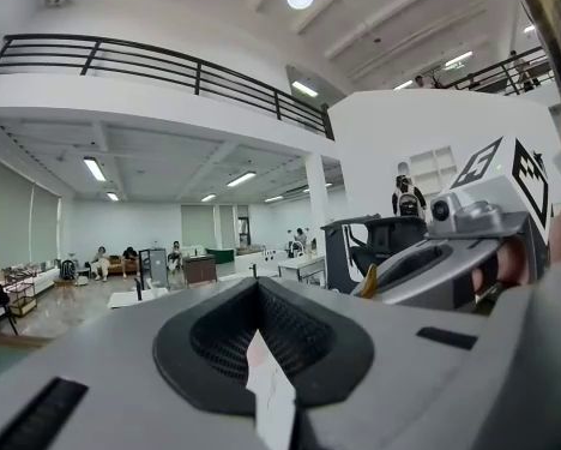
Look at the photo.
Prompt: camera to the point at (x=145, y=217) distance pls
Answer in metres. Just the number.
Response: 5.543

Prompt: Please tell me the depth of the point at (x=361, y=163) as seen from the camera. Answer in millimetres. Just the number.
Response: 3459

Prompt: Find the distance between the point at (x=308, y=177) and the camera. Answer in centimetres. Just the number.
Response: 344.0

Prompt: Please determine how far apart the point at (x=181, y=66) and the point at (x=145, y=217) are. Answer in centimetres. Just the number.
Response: 556.3

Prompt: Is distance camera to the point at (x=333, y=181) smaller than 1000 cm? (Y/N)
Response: Y

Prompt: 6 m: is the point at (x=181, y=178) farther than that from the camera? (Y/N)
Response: N

